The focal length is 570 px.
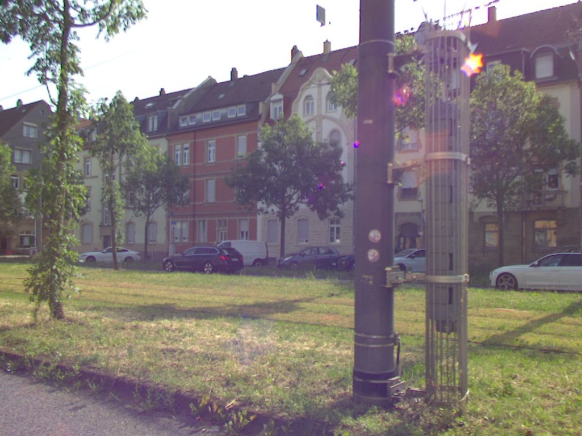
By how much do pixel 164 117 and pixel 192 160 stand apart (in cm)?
673

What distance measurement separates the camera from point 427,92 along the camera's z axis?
436 cm

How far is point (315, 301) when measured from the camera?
13943mm

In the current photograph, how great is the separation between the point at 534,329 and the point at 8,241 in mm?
75351

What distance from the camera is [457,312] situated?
11.6 metres

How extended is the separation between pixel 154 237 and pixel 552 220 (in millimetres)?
35501

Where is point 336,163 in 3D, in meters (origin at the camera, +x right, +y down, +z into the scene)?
(2.70, -3.20, 33.94)

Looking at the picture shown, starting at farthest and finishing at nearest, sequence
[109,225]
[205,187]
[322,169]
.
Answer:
[109,225], [205,187], [322,169]

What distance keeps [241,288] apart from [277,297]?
337 centimetres

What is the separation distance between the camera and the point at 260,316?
422 inches

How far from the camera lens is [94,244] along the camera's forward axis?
60238 millimetres

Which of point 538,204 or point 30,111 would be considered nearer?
point 538,204

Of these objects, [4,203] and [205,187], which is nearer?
[205,187]

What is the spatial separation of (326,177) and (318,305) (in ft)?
72.0

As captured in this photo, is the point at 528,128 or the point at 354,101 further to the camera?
the point at 528,128

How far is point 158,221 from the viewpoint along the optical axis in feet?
178

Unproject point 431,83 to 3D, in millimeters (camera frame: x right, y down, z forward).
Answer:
(1122, -1047, 4575)

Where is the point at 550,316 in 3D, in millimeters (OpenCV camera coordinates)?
(4941, 1837, 10957)

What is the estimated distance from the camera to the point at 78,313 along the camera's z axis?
34.8ft

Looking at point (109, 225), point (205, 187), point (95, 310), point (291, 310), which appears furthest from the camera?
point (109, 225)

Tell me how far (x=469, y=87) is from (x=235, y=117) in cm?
4584

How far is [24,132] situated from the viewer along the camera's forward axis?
75.6 meters

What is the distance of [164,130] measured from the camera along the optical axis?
54.8 m
